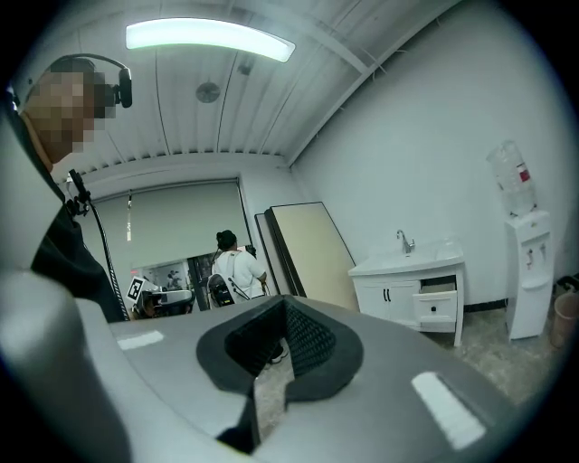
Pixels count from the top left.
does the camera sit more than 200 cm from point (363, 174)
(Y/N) N
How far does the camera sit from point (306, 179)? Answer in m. 2.40 m
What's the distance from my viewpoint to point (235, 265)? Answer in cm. 122 cm
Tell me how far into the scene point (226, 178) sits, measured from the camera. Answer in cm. 220 cm
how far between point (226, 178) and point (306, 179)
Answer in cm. 142 cm
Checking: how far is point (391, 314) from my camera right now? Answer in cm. 96 cm
